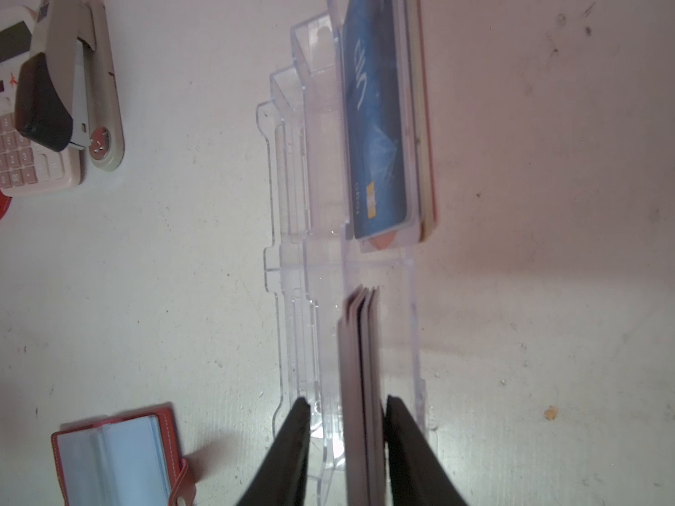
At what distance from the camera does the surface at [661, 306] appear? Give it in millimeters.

137

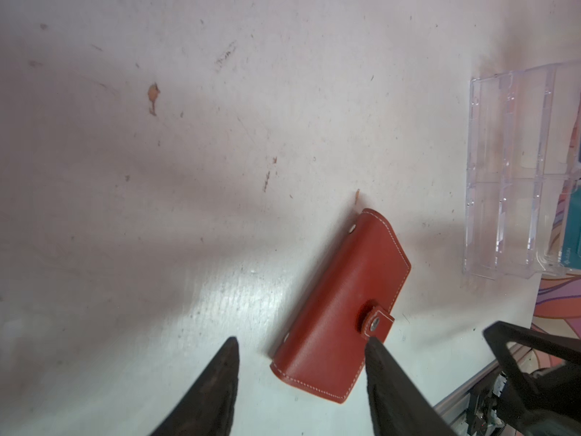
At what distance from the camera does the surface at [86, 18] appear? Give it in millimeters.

81

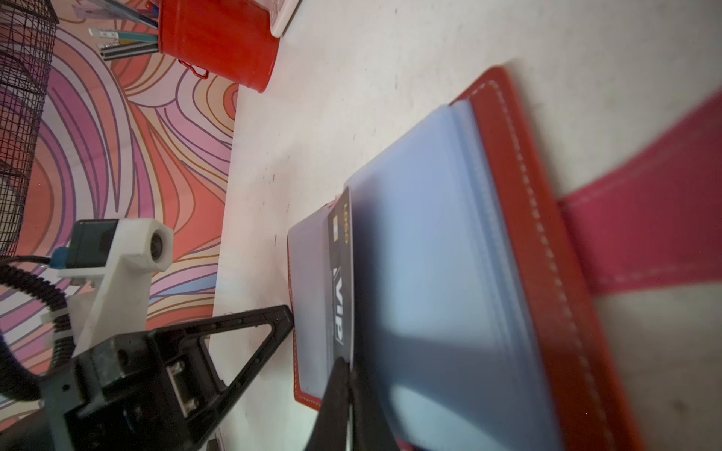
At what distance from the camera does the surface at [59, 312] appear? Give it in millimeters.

154

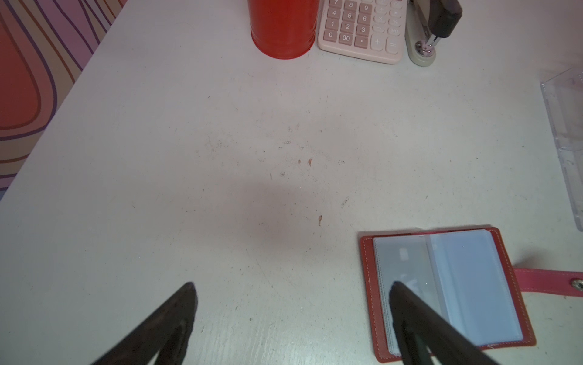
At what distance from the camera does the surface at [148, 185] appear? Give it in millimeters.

220

